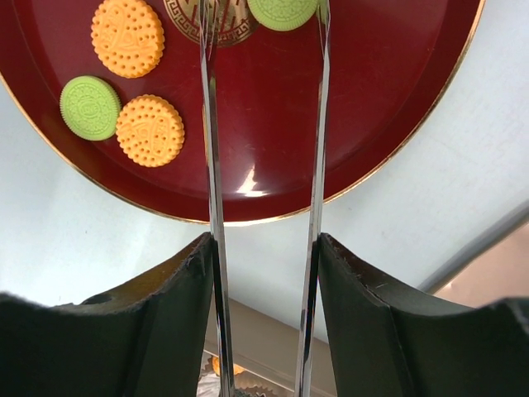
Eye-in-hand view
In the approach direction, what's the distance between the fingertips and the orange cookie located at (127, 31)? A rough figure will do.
about 13 cm
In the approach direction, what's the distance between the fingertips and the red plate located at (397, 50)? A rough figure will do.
about 12 cm
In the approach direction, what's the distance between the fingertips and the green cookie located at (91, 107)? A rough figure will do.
about 11 cm
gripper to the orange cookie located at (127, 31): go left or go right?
left
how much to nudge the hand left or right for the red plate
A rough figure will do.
right by 8 cm
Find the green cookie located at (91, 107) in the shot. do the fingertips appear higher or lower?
lower
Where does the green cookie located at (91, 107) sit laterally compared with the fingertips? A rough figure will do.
left by 12 cm
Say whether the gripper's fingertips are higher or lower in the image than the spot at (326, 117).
lower
